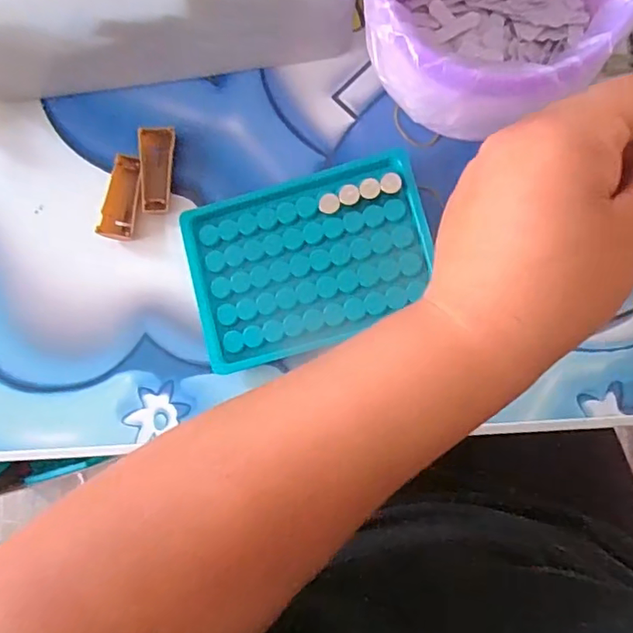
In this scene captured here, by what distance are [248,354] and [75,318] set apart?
0.11m

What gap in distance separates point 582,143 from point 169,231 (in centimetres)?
22.3

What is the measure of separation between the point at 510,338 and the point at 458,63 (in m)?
0.11

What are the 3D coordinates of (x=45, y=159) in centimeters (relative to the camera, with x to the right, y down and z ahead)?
(-17.0, -9.8, 33.6)

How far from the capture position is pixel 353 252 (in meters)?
0.29

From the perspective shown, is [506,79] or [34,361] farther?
[34,361]

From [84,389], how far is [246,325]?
0.339 feet

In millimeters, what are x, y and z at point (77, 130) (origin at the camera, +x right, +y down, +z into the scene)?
(-148, -115, 332)

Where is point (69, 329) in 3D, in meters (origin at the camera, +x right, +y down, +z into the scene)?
(-0.146, 0.008, 0.318)

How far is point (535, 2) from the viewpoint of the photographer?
0.27 m

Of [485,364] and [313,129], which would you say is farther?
[313,129]

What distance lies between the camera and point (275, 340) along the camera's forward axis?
0.29 m

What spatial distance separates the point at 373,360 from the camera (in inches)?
7.82

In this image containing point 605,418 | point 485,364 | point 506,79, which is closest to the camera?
point 485,364

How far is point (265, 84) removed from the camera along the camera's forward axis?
32.1 cm

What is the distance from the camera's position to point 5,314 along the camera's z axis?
326 mm

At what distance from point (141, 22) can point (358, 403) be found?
22.2cm

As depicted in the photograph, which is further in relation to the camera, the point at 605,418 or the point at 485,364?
the point at 605,418

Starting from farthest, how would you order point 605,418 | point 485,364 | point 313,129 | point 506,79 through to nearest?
point 313,129 → point 605,418 → point 506,79 → point 485,364

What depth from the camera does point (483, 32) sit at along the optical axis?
0.27 m

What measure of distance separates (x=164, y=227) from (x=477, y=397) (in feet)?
0.68

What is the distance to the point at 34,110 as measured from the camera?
0.34 metres

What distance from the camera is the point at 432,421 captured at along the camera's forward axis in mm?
190
